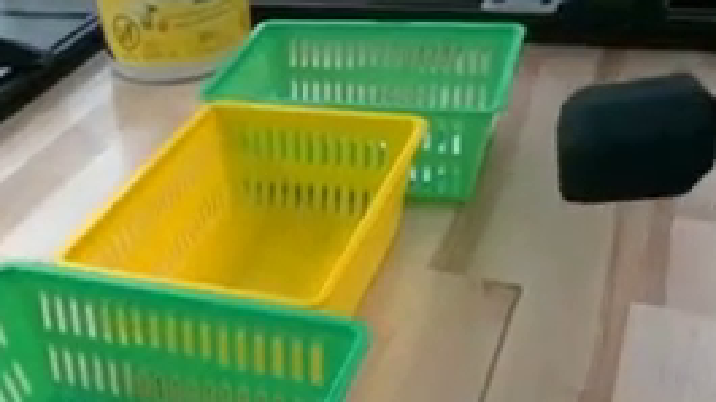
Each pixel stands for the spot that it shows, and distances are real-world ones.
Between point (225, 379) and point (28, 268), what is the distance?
0.088 meters

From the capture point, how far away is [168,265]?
1.310 feet

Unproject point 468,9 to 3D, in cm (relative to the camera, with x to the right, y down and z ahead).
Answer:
(7.3, -13.1, 65.5)

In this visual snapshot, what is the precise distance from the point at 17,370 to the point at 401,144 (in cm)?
20.1

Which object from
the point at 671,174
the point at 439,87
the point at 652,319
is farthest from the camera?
the point at 439,87

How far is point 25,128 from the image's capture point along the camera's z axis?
565mm

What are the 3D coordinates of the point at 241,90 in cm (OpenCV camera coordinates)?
(-6.7, -6.1, 49.9)

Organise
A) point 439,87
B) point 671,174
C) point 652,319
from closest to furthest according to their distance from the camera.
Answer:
point 671,174, point 652,319, point 439,87

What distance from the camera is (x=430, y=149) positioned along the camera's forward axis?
0.450 m

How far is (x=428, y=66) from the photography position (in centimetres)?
52.9

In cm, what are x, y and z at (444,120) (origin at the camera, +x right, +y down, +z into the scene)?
(3.9, -3.7, 43.8)

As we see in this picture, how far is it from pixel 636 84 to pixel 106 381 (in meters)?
0.211

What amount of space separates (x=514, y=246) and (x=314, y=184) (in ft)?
0.327

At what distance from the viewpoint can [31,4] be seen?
11.474ft

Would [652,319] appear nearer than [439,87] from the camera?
Yes

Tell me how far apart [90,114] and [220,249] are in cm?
20.2

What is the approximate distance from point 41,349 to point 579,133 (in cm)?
21.3

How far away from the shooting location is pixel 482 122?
0.438m

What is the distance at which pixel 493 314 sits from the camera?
1.264 ft

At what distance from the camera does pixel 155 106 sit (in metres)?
0.585

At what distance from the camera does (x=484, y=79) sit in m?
0.519
